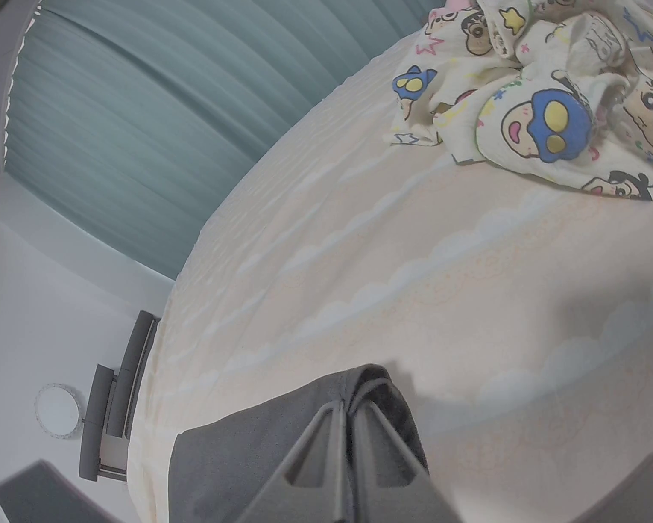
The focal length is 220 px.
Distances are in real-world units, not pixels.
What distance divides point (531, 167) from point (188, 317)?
0.588 metres

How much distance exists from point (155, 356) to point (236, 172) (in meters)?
1.259

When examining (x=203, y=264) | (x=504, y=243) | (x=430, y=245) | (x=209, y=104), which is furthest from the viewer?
(x=209, y=104)

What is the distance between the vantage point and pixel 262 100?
1126 millimetres

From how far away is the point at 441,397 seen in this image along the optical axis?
77 mm

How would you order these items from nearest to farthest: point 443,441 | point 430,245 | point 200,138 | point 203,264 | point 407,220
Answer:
point 443,441
point 430,245
point 407,220
point 203,264
point 200,138

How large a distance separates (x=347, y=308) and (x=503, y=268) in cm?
9.4

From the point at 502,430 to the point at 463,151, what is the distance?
0.160 metres

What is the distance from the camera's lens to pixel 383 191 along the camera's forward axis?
0.597 feet

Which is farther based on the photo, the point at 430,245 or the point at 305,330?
the point at 305,330

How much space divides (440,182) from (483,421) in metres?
0.146

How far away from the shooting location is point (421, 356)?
9.4 centimetres

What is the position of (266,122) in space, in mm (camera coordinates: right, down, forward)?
(-367, -840, 1226)

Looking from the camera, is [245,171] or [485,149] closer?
[485,149]

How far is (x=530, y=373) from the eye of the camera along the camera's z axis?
58mm

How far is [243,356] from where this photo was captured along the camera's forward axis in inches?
7.96

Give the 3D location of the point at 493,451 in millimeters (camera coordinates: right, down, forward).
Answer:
(63, 70, 51)

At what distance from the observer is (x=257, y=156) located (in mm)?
1381

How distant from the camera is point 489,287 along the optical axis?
0.087 m

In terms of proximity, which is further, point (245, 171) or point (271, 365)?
point (245, 171)

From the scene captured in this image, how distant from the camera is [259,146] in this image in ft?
4.358

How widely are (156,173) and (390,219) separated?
75.06 inches

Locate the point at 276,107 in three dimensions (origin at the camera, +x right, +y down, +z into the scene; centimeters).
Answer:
(-29.9, -90.2, 116.0)
